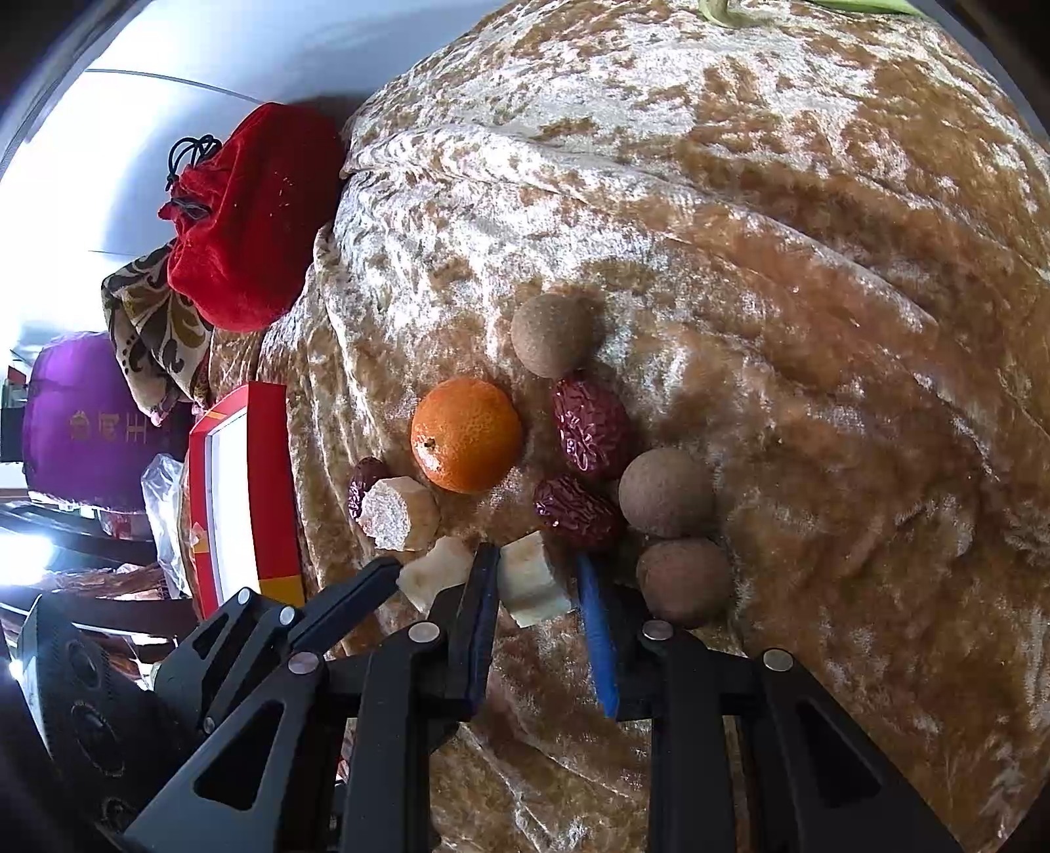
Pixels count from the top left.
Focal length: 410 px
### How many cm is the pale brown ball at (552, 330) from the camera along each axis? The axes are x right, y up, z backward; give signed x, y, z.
(0.4, 3.0, -9.9)

